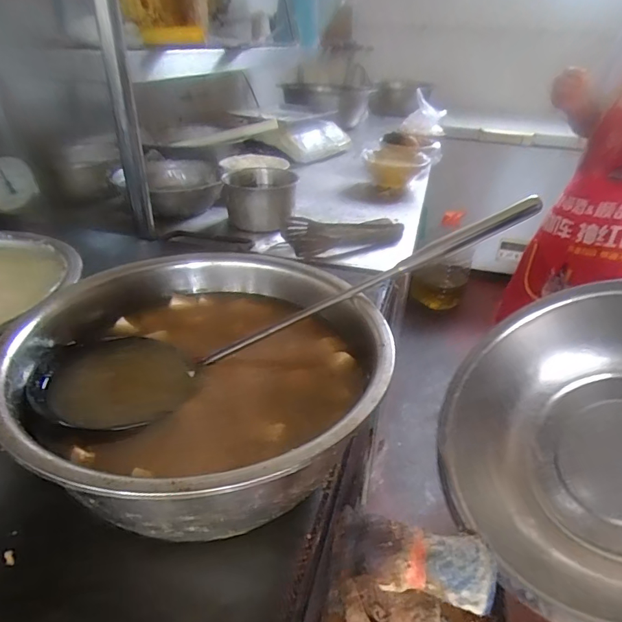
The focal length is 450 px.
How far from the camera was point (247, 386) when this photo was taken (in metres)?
0.339

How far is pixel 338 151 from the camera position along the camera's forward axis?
4.881 feet

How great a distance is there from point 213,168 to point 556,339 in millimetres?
818

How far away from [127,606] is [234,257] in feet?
0.962

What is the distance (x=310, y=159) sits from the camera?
1.345 meters

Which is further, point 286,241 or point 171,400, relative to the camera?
point 286,241

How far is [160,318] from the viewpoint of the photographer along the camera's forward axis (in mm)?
409

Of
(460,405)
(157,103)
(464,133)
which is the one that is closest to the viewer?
(460,405)

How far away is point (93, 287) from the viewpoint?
0.388 metres

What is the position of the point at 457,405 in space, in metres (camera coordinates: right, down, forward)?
(0.188, 0.121, 0.581)

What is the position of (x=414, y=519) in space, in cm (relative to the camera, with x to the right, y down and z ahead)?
(32.5, 65.5, 142.1)

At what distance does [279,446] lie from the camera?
29.5cm

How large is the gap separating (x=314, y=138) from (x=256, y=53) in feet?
1.224

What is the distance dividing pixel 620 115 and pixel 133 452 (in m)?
1.213

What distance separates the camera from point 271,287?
0.454 m

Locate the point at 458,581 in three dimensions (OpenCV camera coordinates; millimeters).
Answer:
(120, 220, 367)

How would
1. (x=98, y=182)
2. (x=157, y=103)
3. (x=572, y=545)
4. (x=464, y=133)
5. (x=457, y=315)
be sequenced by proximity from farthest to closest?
(x=464, y=133)
(x=457, y=315)
(x=157, y=103)
(x=98, y=182)
(x=572, y=545)

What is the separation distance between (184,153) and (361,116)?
1287 millimetres

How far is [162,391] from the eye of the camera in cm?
33.2

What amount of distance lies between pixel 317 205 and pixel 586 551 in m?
0.810

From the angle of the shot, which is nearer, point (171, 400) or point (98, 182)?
point (171, 400)

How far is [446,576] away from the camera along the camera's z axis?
370 millimetres

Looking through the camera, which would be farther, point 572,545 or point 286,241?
point 286,241
